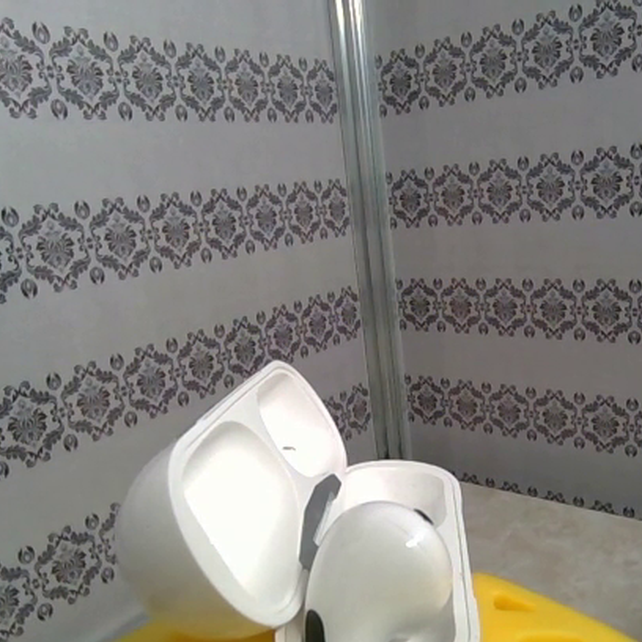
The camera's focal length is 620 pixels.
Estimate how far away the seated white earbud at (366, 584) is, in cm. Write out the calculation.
Actual size ≈ 1.5 cm
Edges: (310, 573), (447, 601)
Apparent size = √((447 − 310)² + (601 − 573)²) = 140 px
Depth = focal length × actual size ÷ apparent size = 620 × 1.5 ÷ 140 = 6.6 cm
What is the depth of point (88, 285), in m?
0.532
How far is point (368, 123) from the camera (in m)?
0.758
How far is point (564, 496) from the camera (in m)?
0.767
